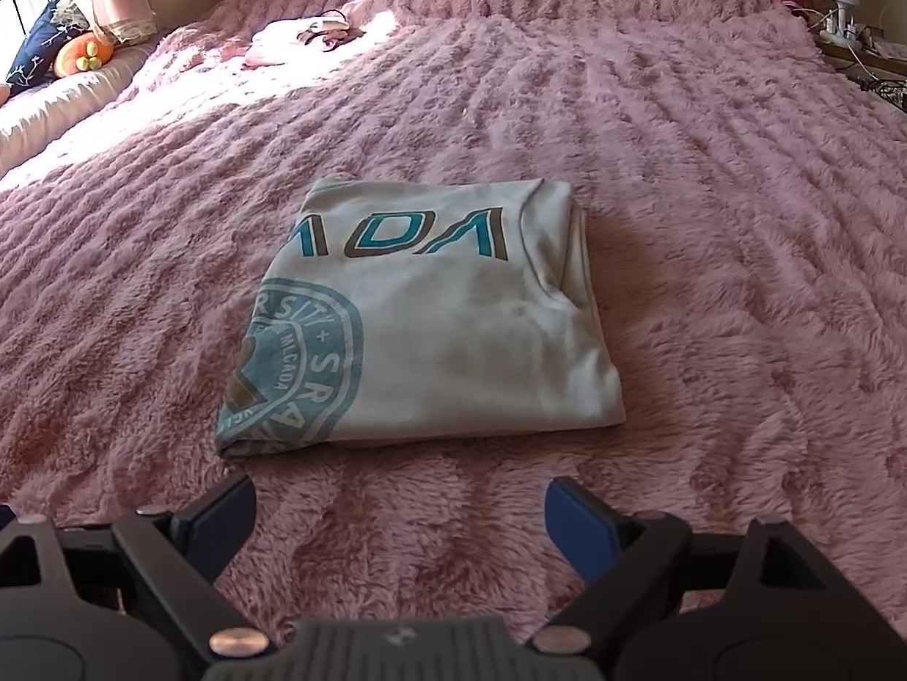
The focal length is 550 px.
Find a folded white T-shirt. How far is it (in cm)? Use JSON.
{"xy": [424, 314], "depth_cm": 38.0}
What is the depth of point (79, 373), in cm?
44.1
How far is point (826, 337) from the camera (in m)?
0.337
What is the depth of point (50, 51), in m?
1.272
